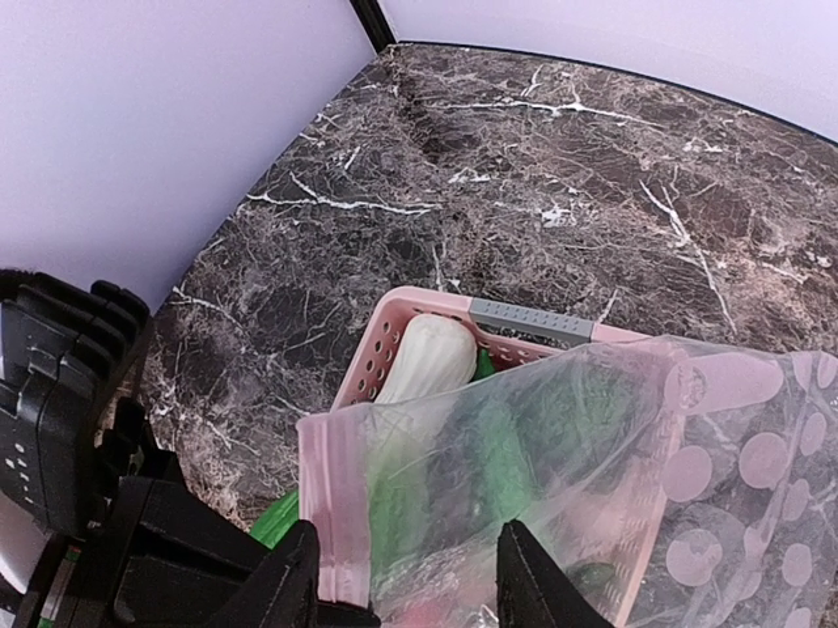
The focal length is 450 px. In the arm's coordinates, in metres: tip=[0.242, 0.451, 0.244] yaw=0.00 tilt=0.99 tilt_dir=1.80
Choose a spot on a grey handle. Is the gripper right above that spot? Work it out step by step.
Grey handle: at (571, 330)
Going straight down, the gripper lands at: (517, 537)
Error right in the image ≈ 0.051 m
Error up in the image ≈ 0.116 m
Image right, in the arm's axes = (cos(yaw), sin(yaw)) = (cos(0.00), sin(0.00)) = (1.000, 0.000)
Image up, in the arm's axes = (-sin(yaw), cos(yaw)) = (0.000, 1.000)
Move = error right * image right + error up * image up = 0.051 * (1.000, 0.000) + 0.116 * (0.000, 1.000) = (0.051, 0.116) m
New position = tip + move = (0.242, 0.451) + (0.051, 0.116) = (0.293, 0.567) m
Distance to move = sqrt(0.051^2 + 0.116^2) = 0.127 m
Lined up (within 0.02 m)? 0.127 >= 0.02, so no
